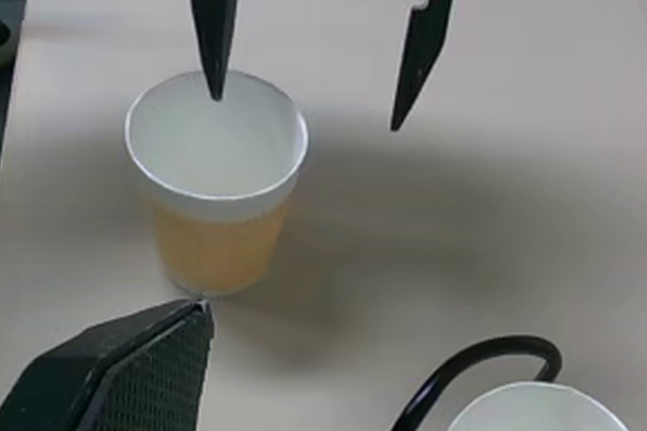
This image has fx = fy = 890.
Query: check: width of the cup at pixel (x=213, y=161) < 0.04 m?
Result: no
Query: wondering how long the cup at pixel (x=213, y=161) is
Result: 0.097 m
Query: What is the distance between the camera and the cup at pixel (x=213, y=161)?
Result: 0.387 m
